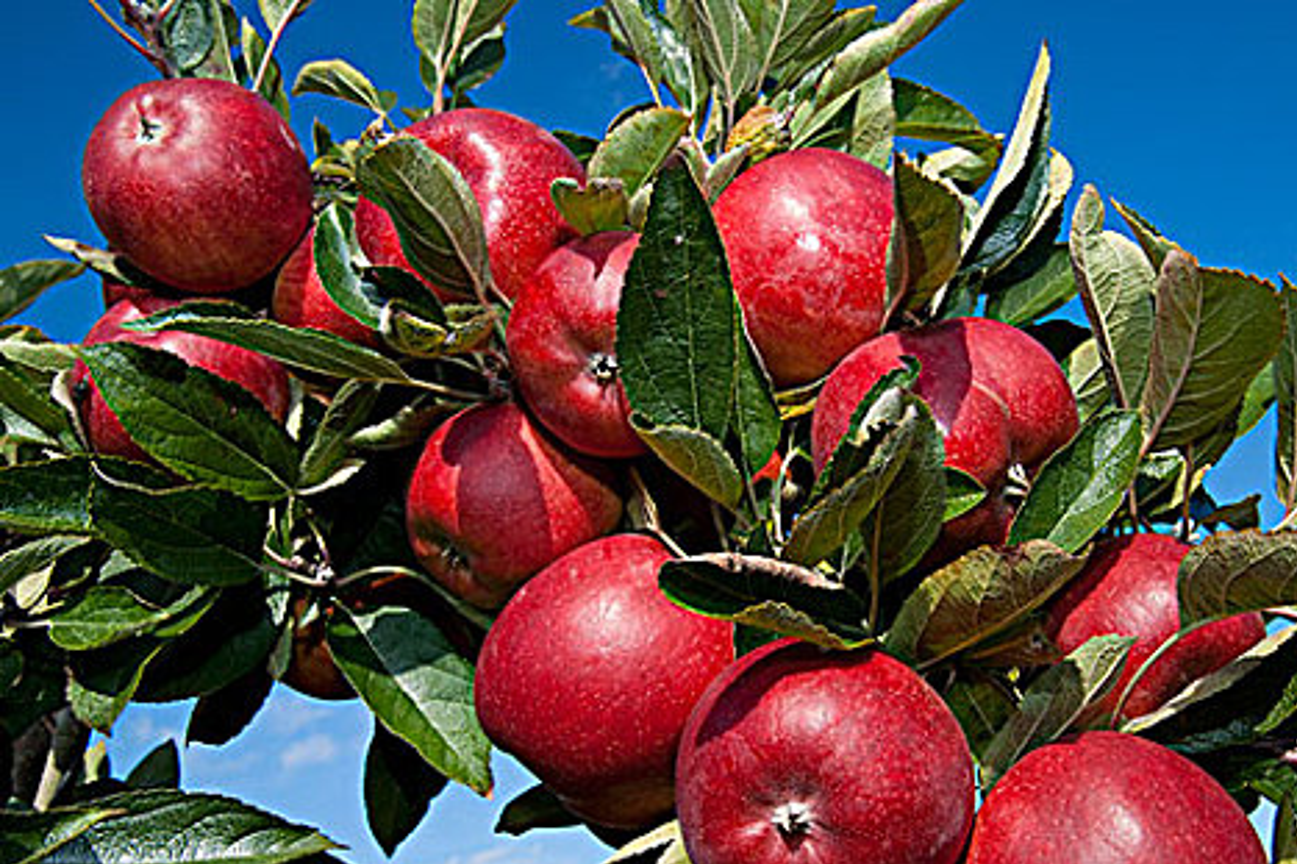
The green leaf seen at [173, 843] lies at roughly 59.7 cm from the camera.
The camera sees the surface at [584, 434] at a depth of 54.9 cm.
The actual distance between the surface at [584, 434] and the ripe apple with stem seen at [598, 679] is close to 7.6 cm.
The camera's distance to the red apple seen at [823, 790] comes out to 46.2 cm.
